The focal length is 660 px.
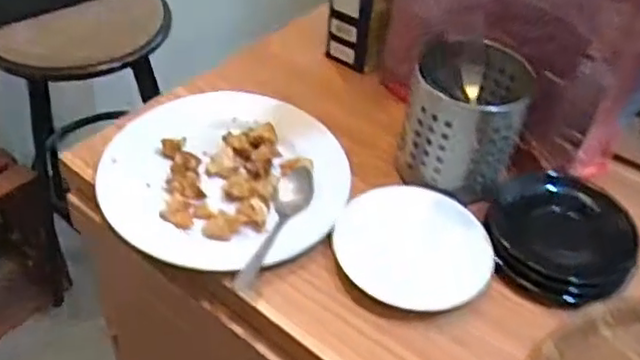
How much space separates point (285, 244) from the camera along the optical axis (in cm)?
62.3

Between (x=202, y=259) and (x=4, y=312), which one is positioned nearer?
(x=202, y=259)

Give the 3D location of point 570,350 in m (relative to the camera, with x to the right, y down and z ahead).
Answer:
(0.216, 0.147, 0.571)

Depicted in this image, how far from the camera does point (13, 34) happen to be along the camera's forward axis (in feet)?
4.307

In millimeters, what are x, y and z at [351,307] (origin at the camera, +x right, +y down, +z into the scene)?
(28, 115, 598)

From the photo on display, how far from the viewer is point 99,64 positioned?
1.373m

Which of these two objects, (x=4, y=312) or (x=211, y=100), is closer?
(x=211, y=100)

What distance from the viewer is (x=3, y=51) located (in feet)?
4.299

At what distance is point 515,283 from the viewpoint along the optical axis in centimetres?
63.0

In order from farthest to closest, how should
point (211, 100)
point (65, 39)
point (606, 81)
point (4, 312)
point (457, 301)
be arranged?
point (4, 312)
point (65, 39)
point (211, 100)
point (606, 81)
point (457, 301)

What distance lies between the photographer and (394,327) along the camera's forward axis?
58.3 centimetres

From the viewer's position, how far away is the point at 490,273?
2.028 feet

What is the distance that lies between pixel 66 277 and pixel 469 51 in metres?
1.293

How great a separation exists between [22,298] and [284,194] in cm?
134.4

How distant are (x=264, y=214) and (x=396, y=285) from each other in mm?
147

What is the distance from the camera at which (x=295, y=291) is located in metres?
0.608

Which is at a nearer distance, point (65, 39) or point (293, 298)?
point (293, 298)

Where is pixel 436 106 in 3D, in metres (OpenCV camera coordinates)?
(0.111, -0.070, 0.632)

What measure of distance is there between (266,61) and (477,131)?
0.323m

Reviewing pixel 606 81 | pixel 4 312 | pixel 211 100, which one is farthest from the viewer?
pixel 4 312

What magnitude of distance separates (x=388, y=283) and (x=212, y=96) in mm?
295

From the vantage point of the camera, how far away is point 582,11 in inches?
24.37
